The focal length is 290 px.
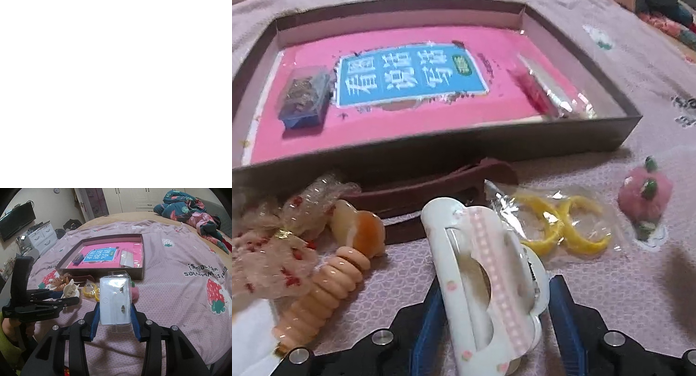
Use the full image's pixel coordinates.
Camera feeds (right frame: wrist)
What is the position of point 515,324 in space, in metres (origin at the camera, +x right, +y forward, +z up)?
(0.018, 0.096, -0.050)

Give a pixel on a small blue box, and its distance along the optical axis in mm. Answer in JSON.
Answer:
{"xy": [304, 98], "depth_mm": 173}

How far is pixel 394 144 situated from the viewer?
0.451ft

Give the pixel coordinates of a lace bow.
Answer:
[264,244]

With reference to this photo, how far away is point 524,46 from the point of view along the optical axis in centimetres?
30.1

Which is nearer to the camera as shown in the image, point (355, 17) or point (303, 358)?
point (303, 358)

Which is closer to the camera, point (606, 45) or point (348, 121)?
point (348, 121)

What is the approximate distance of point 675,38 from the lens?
614 mm

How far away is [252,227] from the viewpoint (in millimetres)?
122

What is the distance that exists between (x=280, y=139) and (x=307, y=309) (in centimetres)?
12.8

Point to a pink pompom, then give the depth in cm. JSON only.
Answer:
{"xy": [645, 193], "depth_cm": 16.0}

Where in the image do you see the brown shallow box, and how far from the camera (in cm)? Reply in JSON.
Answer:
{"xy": [413, 151], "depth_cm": 14.5}

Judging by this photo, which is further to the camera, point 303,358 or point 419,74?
point 419,74

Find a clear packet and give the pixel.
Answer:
[552,88]

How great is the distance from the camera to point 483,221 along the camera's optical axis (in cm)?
11.3

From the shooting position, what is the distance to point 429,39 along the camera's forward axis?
0.275 m

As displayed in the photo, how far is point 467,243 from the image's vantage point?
108mm

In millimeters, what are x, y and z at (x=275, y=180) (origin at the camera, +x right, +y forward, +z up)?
(-97, 125, 6)

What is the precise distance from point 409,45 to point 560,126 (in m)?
0.178

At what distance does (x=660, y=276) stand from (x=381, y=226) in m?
0.167

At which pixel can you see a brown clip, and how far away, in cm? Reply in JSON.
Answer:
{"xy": [442, 189], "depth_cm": 14.3}

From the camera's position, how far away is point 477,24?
314 mm

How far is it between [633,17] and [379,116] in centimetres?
63.6
